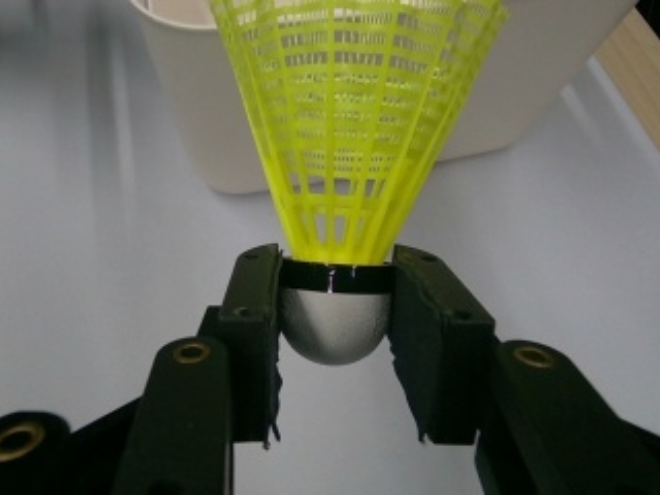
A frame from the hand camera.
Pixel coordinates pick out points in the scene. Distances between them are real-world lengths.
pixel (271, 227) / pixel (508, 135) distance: 17.5 cm
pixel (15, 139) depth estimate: 30.7 cm
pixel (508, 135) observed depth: 31.9 cm
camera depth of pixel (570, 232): 32.7 cm
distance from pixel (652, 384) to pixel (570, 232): 10.5 cm
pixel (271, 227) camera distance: 30.2 cm
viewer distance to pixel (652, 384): 28.9 cm
